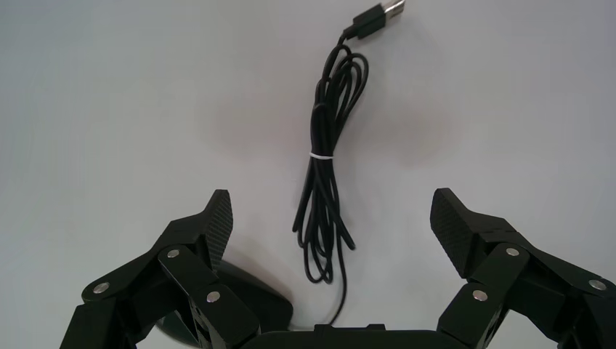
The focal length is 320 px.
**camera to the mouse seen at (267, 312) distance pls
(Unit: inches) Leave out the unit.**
9.1

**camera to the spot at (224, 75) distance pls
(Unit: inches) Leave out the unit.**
8.6

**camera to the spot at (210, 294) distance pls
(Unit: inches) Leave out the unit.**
3.4

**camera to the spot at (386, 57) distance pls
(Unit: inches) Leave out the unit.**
7.9

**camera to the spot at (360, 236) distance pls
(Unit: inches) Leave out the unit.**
8.6

